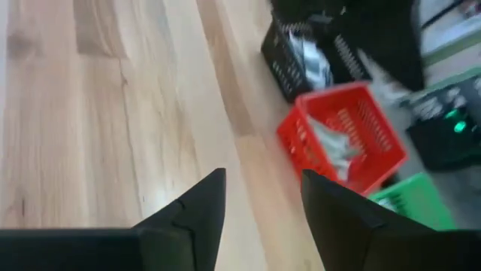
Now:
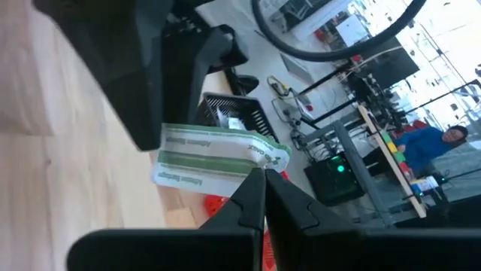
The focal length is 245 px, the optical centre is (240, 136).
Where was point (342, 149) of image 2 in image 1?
[462, 103]
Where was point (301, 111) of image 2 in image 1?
hidden
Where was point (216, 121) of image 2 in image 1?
[288, 43]
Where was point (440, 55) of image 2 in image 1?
out of view
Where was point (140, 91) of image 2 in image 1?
moved
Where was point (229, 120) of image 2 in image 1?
[304, 48]
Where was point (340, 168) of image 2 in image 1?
[457, 128]
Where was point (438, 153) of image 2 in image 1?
out of view
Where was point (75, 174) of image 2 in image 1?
[148, 94]
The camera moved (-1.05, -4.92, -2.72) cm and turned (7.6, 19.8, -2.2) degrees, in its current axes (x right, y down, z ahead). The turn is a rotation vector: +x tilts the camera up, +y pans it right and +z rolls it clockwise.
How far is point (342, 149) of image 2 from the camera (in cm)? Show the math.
In image 1: (462, 103)
Lens distortion: small
Without the rotation = (462, 103) rotated by (-7.6, -19.8, 2.2) degrees = (340, 145)
Shift in y = 145 - 149 = -4 px, too small to triangulate
Depth by eye ≈ 291.0 cm
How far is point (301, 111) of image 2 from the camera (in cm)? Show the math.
In image 1: hidden, so can't triangulate
Depth by eye ≈ 349.4 cm
